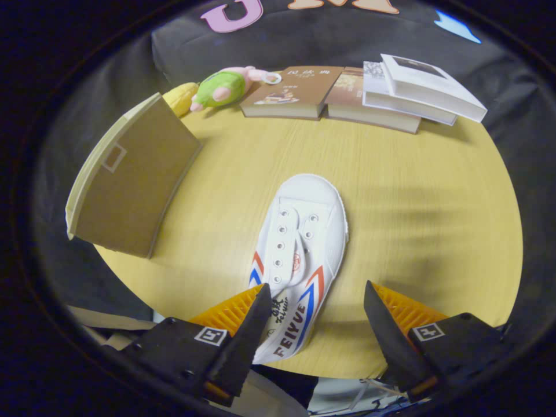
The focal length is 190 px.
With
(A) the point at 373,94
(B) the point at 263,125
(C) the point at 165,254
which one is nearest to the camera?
(A) the point at 373,94

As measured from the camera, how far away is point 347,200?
232 millimetres

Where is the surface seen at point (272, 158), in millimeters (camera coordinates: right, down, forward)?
(-11, -90, 295)

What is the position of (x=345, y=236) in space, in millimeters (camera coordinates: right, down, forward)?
(68, 33, 182)

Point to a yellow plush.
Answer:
[181,97]

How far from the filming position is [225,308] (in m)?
0.10

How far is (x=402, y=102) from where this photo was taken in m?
0.20

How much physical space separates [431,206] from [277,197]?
20.3cm

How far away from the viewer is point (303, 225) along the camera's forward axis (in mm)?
191

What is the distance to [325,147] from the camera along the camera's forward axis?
0.28 metres

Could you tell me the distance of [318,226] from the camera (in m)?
0.19

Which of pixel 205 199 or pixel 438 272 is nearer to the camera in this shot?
pixel 438 272

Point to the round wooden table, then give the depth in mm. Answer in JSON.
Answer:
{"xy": [419, 220], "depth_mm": 192}

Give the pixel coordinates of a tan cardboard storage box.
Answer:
[129, 179]

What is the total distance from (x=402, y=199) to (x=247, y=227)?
213mm

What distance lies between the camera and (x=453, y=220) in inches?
6.82

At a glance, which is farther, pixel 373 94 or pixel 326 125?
pixel 326 125

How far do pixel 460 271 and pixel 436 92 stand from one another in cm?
30.3

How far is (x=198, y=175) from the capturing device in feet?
1.08

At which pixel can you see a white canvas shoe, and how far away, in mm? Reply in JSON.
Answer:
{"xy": [300, 249], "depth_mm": 180}

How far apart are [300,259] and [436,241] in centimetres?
17.6
